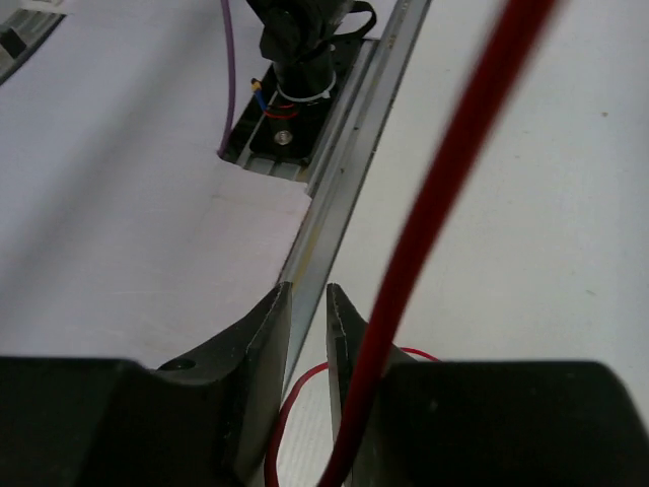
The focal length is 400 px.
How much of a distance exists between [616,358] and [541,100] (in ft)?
0.880

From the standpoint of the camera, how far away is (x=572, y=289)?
0.312m

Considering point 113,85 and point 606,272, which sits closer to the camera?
point 606,272

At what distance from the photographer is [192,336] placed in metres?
0.332

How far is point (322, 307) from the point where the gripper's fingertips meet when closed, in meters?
0.184

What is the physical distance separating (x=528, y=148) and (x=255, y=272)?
288 millimetres

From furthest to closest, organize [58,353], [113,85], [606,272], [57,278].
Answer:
1. [113,85]
2. [57,278]
3. [58,353]
4. [606,272]

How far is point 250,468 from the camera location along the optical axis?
7.7cm

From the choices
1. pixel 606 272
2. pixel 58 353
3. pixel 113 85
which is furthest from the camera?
pixel 113 85

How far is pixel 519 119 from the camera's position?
404 millimetres

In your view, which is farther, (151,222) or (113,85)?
(113,85)

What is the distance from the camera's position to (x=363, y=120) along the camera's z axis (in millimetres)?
438

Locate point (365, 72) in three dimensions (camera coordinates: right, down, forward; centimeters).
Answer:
(4.9, -21.1, 47.2)

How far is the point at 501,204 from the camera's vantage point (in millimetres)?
357

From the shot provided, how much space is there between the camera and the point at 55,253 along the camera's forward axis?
395 mm

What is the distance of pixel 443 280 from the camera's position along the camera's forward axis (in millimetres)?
329

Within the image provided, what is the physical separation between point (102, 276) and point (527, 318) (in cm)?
37.5

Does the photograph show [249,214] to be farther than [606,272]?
Yes

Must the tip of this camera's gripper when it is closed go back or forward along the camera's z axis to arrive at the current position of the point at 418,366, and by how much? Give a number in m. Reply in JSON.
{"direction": "back", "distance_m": 0.113}

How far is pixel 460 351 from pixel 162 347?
9.48 inches

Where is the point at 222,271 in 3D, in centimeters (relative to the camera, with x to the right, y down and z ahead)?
(-9.3, 2.0, 36.0)

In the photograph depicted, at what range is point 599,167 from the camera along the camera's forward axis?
36.3cm

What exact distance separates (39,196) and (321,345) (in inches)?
14.38

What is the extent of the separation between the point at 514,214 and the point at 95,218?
16.22 inches

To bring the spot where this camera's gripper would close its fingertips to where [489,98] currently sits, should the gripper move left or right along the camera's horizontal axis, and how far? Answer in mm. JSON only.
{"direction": "right", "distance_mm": 23}

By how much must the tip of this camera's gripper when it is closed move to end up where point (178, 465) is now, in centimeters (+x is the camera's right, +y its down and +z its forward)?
(-0.9, 0.6, -10.9)

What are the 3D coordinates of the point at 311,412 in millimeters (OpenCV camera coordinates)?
(-10, 120, 292)
